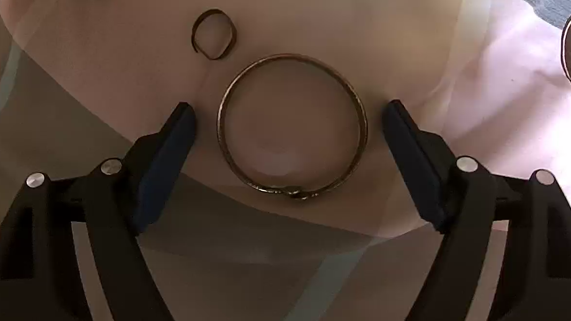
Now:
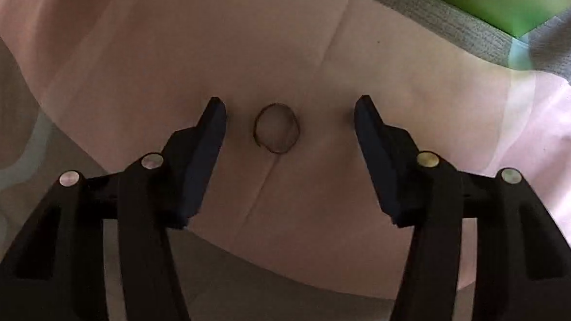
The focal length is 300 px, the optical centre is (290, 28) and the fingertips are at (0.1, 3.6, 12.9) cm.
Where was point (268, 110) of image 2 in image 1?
[207, 18]
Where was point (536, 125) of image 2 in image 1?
[499, 51]
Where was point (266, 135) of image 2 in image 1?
[204, 41]
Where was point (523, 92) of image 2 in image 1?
[477, 10]
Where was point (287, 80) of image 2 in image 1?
out of view
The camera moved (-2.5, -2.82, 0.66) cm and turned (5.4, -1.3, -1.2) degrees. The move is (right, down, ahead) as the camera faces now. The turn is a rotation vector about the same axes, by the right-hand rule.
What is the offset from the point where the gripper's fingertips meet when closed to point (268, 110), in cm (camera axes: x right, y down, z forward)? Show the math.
In image 1: (207, 18)
Lens distortion: small
Corrected for the turn = (207, 18) rotated by (-5.4, 1.3, 1.2) degrees = (214, 45)
Parallax in y = 45 - 110 = -65 px
Pixels from centre = 45 - 28 = 17 px
Depth = (focal length × move down - pixels from centre × move ahead) / parallax = (300 × (-2.82) - 17 × 0.66) / (-65) = (-846 - 11.22) / (-65) = -857.22 / (-65) = 13.2 cm
Right of the camera ≈ -1.0 cm
Down from the camera ≈ 3.8 cm
Offset = (right, down, depth) - fingertips = (-1.0, 3.8, 13.2) - (0.1, 3.6, 12.9) = (-1.1, 0.2, 0.3) cm
If I closed now, would that point be between the fingertips? yes
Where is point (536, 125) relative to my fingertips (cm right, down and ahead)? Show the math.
In image 1: (499, 51)
Lens distortion: too large to triangulate
Depth by eye ≈ 11.7 cm
Right of the camera ≈ 13.7 cm
Down from the camera ≈ 5.4 cm
Offset = (right, down, depth) - fingertips = (13.7, 5.4, 11.7) - (0.1, 3.6, 12.9) = (13.6, 1.8, -1.2) cm
If I closed now, would that point be between the fingertips? no
